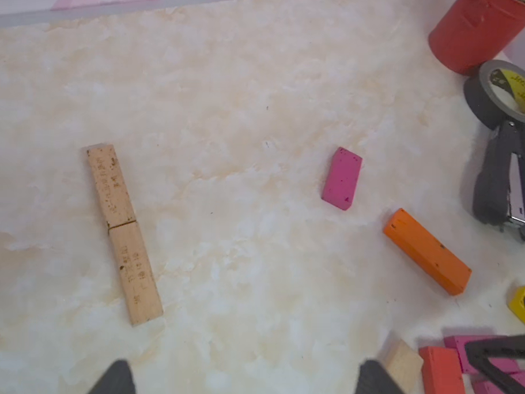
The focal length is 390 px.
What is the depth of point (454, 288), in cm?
37.7
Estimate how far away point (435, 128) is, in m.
0.497
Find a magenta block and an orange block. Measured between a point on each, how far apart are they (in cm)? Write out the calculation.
Magenta block: pixel (343, 174), depth ~ 40.9 cm
Orange block: pixel (443, 266), depth ~ 38.2 cm
Offset across the image ~ 12.4 cm
Depth offset = 40.9 - 38.2 = 2.7 cm
Straight-line distance = sqrt(offset across the image**2 + depth offset**2) = sqrt(12.4**2 + 2.7**2) = 12.7 cm
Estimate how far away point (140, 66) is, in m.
0.435
